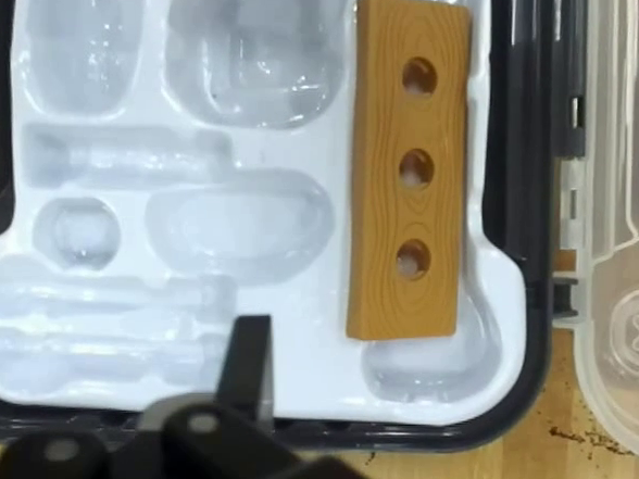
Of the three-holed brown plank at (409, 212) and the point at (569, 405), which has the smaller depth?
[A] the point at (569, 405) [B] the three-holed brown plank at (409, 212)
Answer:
[B] the three-holed brown plank at (409, 212)
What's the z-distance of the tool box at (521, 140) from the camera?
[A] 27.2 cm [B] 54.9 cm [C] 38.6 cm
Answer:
[A] 27.2 cm
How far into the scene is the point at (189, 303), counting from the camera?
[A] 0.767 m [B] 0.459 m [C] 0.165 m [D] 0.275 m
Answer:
[D] 0.275 m
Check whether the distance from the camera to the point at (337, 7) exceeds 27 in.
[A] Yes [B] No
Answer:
[B] No
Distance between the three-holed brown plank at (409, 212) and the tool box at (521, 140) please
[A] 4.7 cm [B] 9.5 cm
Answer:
[A] 4.7 cm
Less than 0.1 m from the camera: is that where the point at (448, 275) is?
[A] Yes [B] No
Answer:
[B] No
